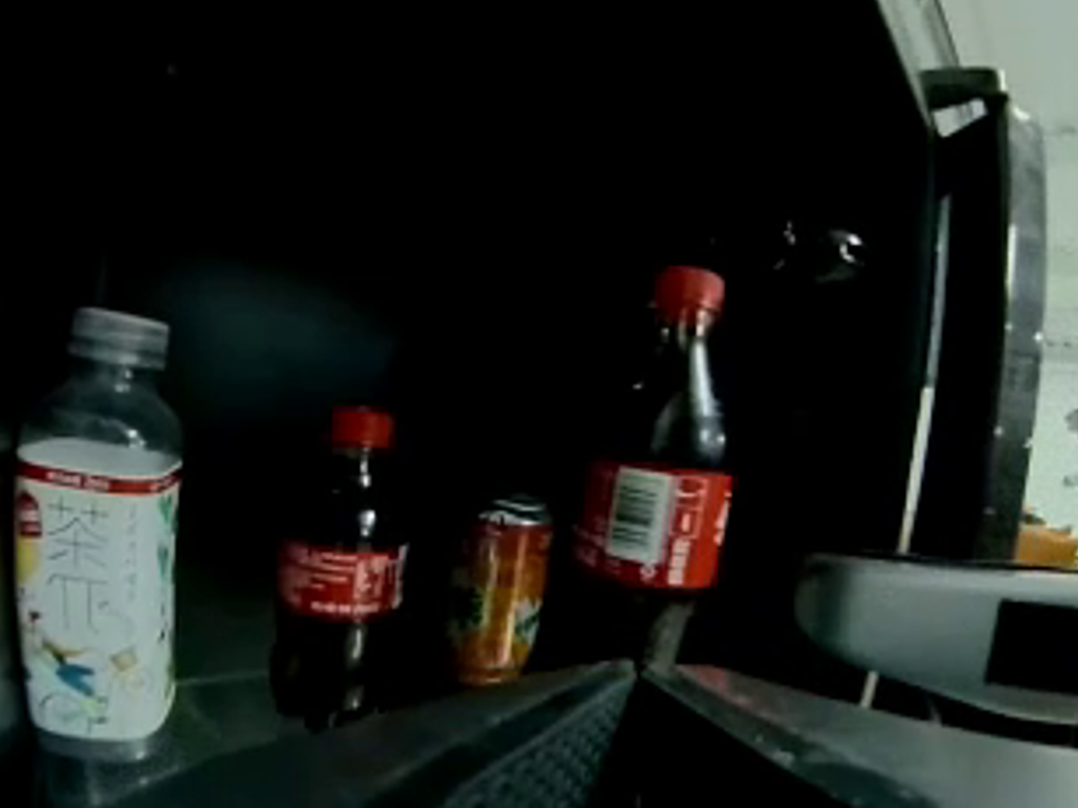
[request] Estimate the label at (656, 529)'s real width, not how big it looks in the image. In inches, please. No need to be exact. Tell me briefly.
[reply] The label at (656, 529) is roughly 2 inches across.
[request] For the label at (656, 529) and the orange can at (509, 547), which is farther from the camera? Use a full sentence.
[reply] Between the label at (656, 529) and the orange can at (509, 547), the more distant from the lens is the orange can.
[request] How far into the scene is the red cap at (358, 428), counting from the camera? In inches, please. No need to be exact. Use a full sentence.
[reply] Measured from the camera, the red cap at (358, 428) is 10 inches away.
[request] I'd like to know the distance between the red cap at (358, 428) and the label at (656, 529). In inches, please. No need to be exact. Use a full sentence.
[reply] The estimated distance from the label at (656, 529) to the red cap at (358, 428) is 6 inches.
